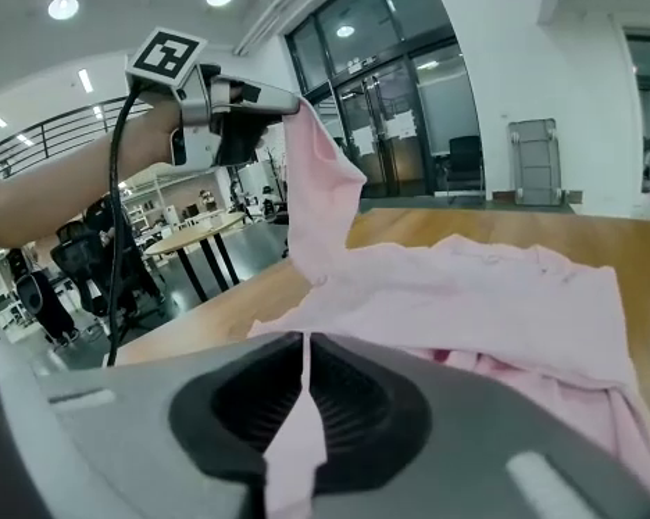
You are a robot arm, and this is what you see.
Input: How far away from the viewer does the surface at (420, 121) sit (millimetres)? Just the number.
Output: 3003
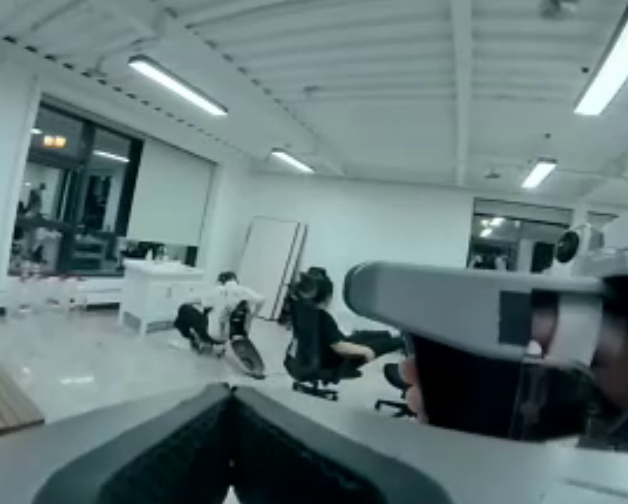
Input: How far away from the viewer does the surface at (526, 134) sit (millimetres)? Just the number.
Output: 3476
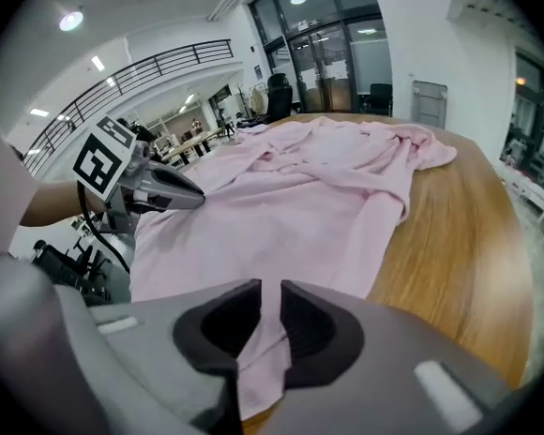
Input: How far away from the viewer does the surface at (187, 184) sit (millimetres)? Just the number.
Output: 216
